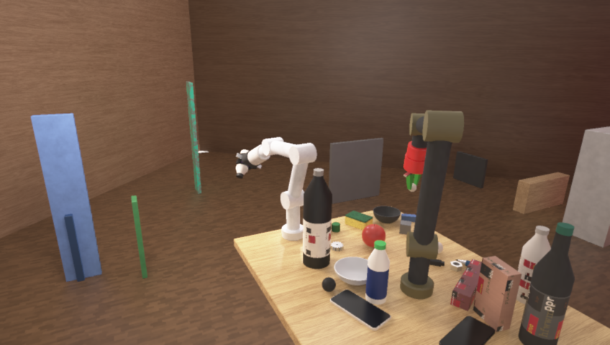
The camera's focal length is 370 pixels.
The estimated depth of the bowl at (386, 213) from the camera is one hundred fifty-two centimetres.
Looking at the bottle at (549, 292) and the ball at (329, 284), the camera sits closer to the bottle.
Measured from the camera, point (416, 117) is one hundred twelve centimetres away.
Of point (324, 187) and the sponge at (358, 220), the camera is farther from the sponge at (358, 220).
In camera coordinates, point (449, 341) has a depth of eighty-five centimetres.
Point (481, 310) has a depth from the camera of ninety-four centimetres.
